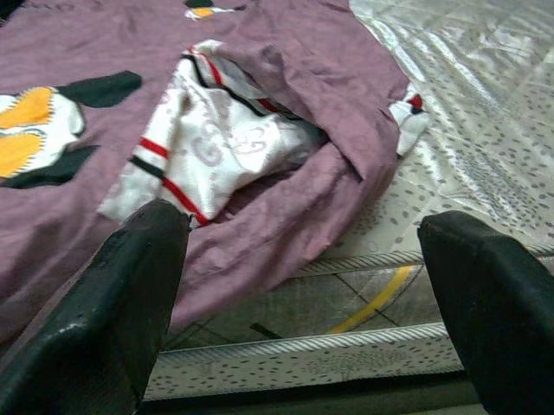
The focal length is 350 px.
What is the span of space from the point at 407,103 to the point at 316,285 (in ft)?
0.849

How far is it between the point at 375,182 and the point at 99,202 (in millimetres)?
185

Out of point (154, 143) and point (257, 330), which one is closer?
point (154, 143)

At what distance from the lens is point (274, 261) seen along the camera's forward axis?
0.789ft

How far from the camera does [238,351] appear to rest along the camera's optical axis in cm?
31.1

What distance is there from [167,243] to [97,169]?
18.8 cm

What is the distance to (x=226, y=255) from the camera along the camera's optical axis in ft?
0.803

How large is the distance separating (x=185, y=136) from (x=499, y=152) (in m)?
0.343

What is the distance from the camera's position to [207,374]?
1.136 feet

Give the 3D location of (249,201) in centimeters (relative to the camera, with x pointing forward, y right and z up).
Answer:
(29.9, -2.4, 0.2)

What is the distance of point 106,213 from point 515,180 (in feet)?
1.262

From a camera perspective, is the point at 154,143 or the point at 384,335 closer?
the point at 154,143

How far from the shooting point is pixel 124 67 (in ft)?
1.616

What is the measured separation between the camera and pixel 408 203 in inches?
13.44

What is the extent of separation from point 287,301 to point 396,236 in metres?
0.113

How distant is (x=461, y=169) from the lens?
1.233 ft

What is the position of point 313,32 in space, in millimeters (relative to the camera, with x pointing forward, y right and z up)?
(555, 56, 271)

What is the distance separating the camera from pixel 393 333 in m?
0.318

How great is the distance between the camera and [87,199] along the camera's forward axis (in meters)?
0.228

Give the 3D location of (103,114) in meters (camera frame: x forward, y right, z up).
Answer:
(0.402, -0.200, 0.103)

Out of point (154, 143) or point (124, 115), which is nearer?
point (154, 143)

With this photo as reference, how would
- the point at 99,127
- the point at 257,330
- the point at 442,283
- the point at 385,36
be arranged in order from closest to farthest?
the point at 442,283, the point at 257,330, the point at 99,127, the point at 385,36

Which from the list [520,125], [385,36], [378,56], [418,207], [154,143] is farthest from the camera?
[385,36]
